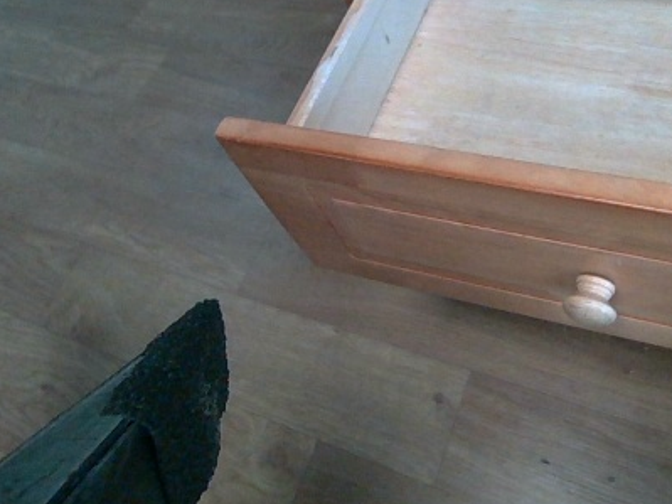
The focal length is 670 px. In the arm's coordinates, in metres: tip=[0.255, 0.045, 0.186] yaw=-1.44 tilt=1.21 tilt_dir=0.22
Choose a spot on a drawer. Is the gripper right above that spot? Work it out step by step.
Drawer: at (393, 191)
Where the gripper would land: below the picture
Gap right in the picture: about -0.060 m
Gap up in the picture: about 0.145 m
Picture right, in the arm's axes = (cos(yaw), sin(yaw)) = (cos(-1.44), sin(-1.44)) = (0.130, -0.991)
Picture up, in the arm's axes = (-sin(yaw), cos(yaw)) = (0.991, 0.130)
Move = gap right * picture right + gap up * picture up = -0.060 * (0.130, -0.991) + 0.145 * (0.991, 0.130) = (0.136, 0.078) m
New position = tip + move = (0.255, 0.045) + (0.136, 0.078) = (0.391, 0.123) m
Length of the move = sqrt(0.136^2 + 0.078^2) = 0.157 m
Lined up (within 0.02 m)? 0.157 >= 0.02, so no
